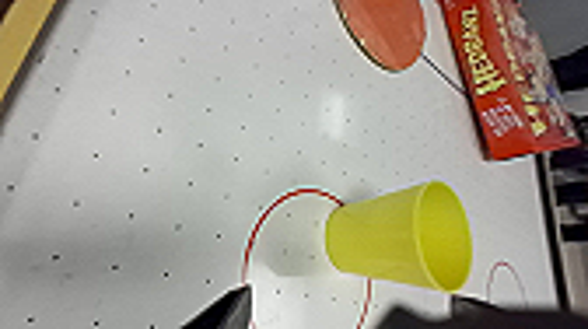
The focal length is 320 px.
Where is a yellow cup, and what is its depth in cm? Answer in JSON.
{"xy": [400, 239], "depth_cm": 19.0}
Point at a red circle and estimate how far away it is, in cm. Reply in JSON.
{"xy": [299, 190], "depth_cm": 24.0}
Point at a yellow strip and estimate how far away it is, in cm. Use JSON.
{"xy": [26, 15], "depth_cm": 14.0}
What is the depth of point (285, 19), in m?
0.271
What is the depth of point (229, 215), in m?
0.202
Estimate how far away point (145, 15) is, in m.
0.194
